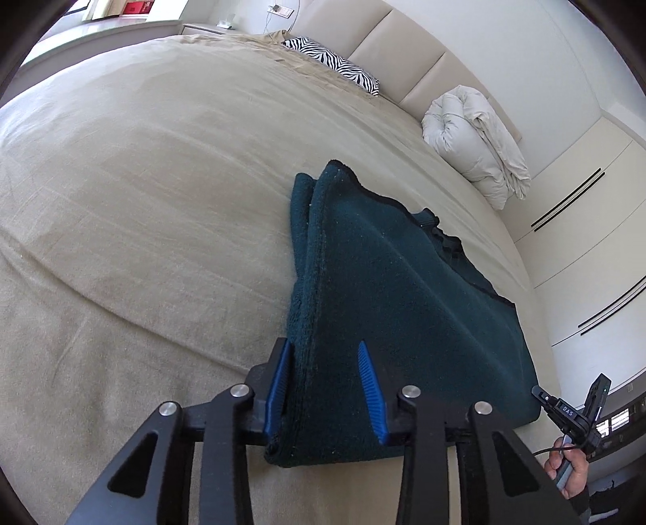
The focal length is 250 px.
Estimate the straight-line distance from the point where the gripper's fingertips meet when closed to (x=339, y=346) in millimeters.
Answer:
10

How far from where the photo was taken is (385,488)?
0.359 ft

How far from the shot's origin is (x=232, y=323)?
0.392ft

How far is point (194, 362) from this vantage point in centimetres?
9.9

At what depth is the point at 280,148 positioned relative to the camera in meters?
0.23

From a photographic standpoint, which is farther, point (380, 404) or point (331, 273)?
point (331, 273)

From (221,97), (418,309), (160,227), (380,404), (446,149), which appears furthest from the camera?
(446,149)

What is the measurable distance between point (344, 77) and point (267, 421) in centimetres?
130.0

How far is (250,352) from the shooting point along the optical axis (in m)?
0.12

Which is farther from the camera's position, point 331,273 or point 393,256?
point 393,256

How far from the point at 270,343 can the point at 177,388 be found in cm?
5.5

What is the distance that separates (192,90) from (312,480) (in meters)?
0.37

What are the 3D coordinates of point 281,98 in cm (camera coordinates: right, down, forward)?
(-6.3, -28.0, 30.6)

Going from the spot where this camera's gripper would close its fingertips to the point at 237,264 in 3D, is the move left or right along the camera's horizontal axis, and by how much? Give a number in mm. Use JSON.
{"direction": "left", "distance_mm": 48}

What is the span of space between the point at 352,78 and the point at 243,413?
1356 millimetres

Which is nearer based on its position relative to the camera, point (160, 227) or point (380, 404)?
point (380, 404)

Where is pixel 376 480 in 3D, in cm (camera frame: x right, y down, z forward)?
(3.3, 12.2, 11.1)

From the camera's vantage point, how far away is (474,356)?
0.20 metres

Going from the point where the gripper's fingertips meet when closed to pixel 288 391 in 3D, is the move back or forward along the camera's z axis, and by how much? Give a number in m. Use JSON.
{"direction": "back", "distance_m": 0.029}

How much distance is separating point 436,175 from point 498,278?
32.5 cm

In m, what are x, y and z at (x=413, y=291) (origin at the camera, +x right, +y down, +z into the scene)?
(0.073, 0.010, 0.188)

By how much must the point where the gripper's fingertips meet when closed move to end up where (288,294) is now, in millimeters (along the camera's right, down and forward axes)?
(-20, -25, 19)

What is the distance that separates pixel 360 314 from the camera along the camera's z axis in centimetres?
15.4

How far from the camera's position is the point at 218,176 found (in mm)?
159

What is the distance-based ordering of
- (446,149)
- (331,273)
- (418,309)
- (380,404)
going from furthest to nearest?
(446,149) > (418,309) > (331,273) > (380,404)

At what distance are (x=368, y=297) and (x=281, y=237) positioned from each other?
0.07 metres

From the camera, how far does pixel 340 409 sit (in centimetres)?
11.5
